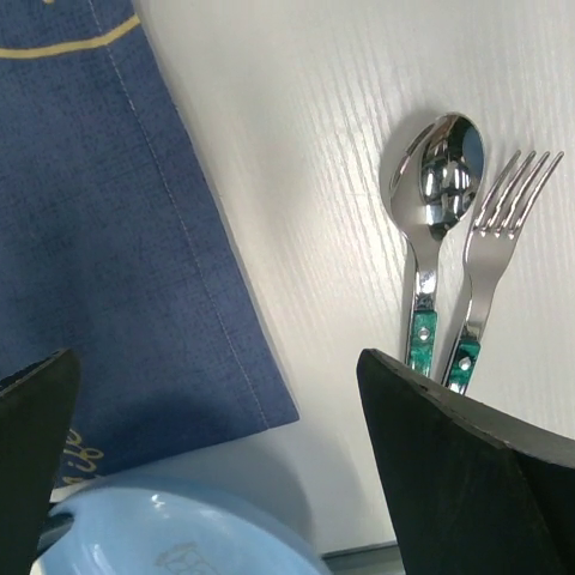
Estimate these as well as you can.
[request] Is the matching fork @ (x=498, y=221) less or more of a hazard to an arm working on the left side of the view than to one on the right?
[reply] less
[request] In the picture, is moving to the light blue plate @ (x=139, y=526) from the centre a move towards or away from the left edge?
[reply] towards
